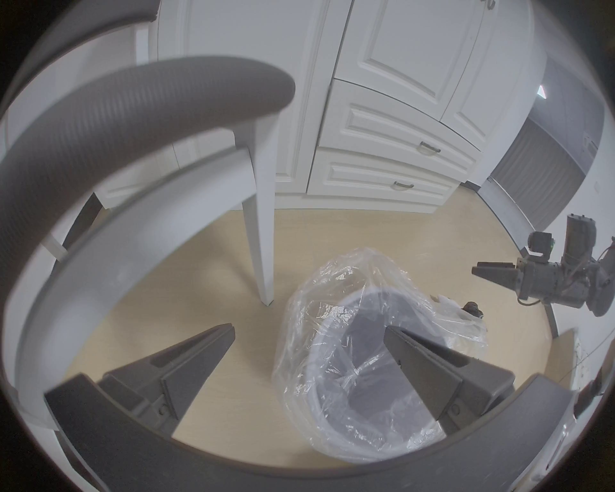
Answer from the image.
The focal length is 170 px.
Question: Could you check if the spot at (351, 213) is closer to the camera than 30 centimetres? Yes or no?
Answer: No.

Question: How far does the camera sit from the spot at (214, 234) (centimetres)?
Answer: 51

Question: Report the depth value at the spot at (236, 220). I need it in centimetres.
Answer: 56

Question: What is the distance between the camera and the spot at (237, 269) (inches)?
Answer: 18

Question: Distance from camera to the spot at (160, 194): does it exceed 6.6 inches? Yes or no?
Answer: No.

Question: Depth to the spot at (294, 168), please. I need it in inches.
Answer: 19

